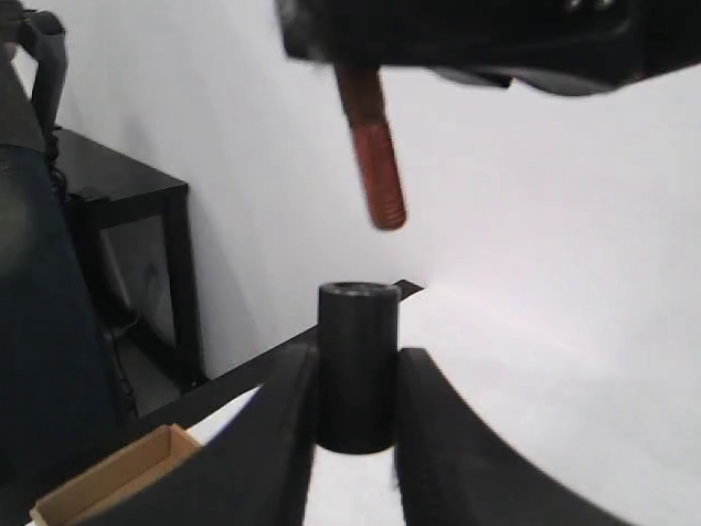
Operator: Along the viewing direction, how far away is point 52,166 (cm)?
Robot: 122.8 centimeters
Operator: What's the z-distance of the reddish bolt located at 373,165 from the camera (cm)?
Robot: 11.8 centimeters
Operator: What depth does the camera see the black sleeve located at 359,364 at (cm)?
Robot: 10.9 centimeters
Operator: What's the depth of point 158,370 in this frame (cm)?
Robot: 187.9 centimeters
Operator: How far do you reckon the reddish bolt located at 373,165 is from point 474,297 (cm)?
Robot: 83.6 centimeters
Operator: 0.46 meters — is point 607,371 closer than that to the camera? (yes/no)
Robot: no
